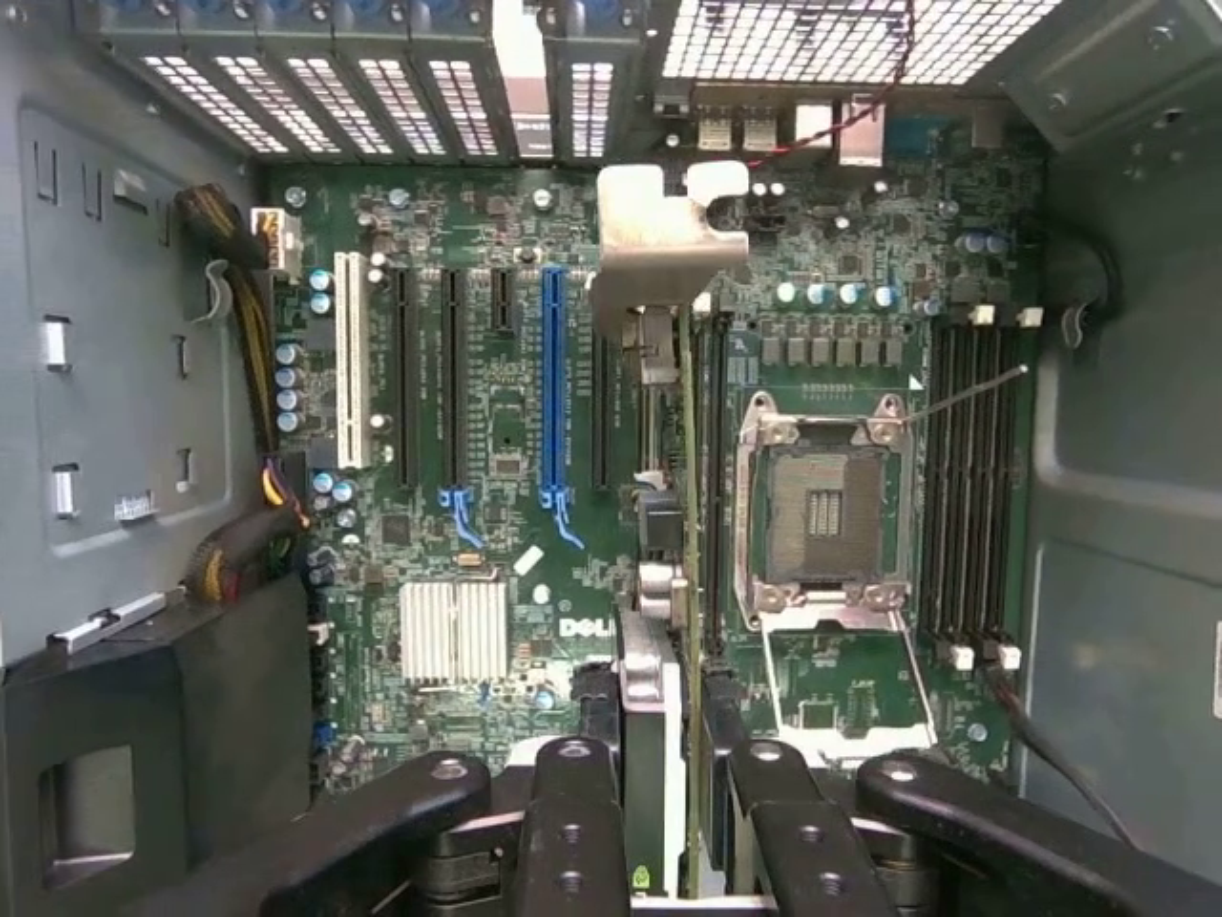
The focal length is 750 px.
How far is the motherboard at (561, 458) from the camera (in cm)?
31.8
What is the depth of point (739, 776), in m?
0.101
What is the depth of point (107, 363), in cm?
21.3
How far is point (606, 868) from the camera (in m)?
0.076
